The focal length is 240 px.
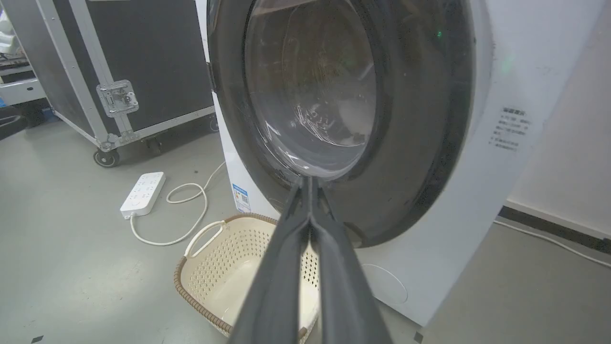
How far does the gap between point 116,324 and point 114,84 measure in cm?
85.1

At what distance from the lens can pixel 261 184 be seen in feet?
1.744

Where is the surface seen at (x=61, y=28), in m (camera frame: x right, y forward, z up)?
(-0.814, 0.729, 0.479)

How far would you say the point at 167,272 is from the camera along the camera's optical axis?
0.632 m

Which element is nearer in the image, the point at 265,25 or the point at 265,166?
the point at 265,25

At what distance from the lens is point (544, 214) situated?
687mm

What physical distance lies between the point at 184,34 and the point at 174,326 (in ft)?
3.755

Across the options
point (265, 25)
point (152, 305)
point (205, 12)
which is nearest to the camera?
point (265, 25)

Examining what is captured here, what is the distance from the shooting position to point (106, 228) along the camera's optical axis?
77.2 cm

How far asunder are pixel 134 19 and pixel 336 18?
0.972 metres

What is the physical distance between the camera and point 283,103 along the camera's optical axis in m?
0.492

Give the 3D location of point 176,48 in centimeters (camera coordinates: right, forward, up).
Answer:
(-57.6, 104.3, 55.6)

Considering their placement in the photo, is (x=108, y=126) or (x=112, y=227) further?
(x=108, y=126)

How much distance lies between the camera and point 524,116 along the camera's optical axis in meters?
0.236

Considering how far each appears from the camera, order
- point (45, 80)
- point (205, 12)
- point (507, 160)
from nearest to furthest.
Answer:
point (507, 160)
point (205, 12)
point (45, 80)

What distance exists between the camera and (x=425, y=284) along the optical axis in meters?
0.426

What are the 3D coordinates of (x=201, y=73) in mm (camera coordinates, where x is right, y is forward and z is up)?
(-514, 1175, 491)

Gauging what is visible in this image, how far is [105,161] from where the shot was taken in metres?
1.083

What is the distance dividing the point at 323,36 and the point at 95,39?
93.4cm

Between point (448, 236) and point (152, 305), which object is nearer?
point (448, 236)

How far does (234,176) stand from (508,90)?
0.632 m

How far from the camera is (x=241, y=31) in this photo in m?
0.420

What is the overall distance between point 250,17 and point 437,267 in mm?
540
